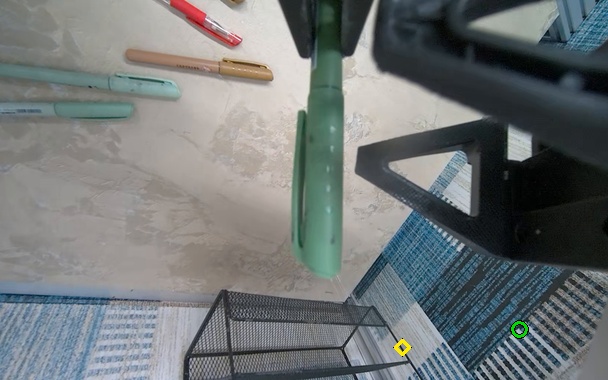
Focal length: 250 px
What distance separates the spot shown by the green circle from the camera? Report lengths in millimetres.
394 mm
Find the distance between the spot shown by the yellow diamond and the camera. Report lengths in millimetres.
544 mm
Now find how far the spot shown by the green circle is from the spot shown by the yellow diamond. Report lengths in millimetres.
233 mm
